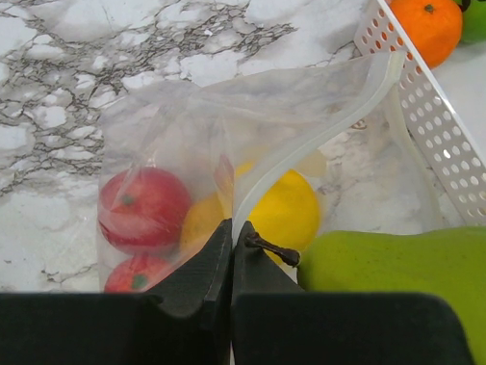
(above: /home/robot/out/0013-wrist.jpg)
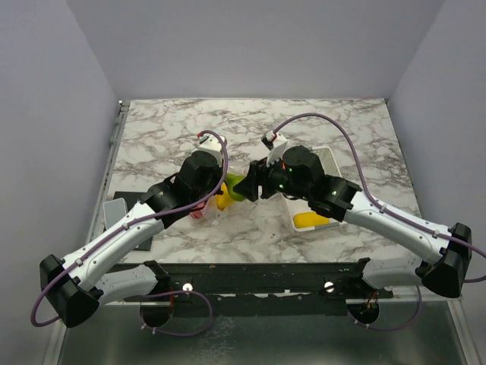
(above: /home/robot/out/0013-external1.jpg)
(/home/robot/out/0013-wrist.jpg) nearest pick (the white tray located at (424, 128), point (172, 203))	Point (172, 203)
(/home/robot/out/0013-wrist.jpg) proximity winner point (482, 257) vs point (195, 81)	Point (482, 257)
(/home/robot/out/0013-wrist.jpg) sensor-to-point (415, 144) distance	14.8 inches
